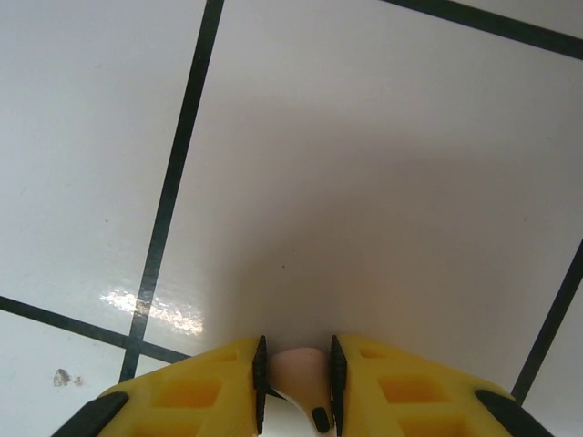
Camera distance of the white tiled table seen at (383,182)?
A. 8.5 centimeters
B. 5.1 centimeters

A.

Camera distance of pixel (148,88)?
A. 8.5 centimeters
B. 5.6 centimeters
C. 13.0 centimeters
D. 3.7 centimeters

A.

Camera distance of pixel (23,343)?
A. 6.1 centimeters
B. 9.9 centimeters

B.

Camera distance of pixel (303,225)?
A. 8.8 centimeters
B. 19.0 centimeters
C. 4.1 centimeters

A.

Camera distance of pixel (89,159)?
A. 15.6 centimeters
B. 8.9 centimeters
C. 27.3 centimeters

B.

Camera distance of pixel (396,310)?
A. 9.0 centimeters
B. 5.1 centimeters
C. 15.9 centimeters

A.

